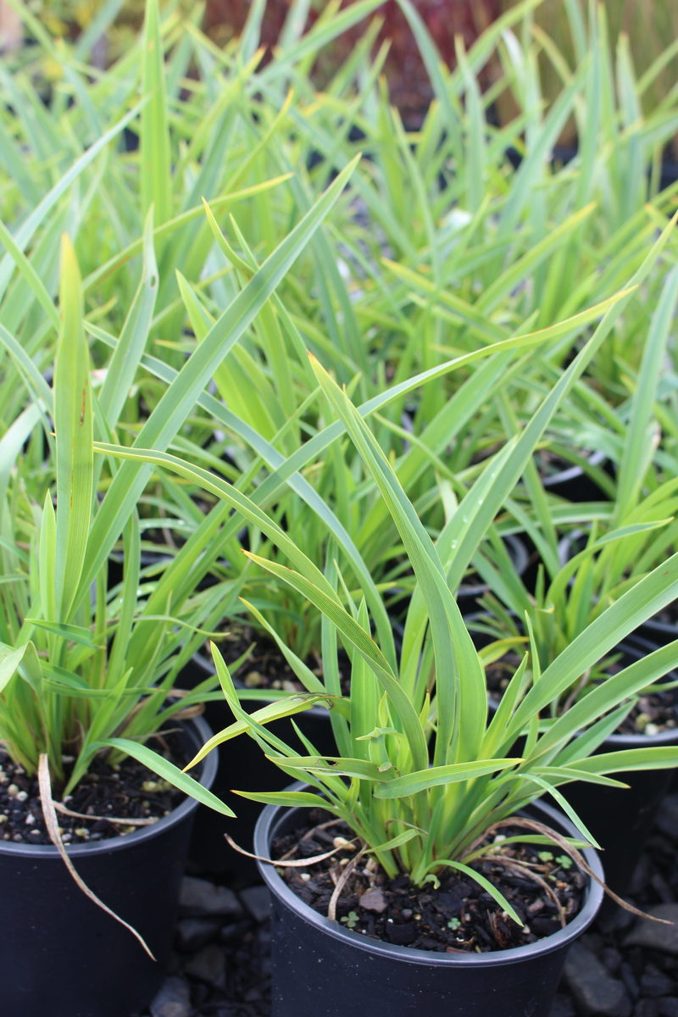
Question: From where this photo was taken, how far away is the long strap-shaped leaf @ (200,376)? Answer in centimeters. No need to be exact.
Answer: Around 71 centimeters

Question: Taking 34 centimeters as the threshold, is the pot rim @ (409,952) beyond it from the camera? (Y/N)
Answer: Y

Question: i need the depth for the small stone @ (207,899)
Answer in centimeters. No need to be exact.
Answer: Around 89 centimeters

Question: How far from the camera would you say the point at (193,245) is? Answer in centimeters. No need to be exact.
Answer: Around 99 centimeters

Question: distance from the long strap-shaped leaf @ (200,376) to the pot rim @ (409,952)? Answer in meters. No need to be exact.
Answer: Around 0.29 meters

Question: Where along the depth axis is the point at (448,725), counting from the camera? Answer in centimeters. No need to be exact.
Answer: Around 69 centimeters

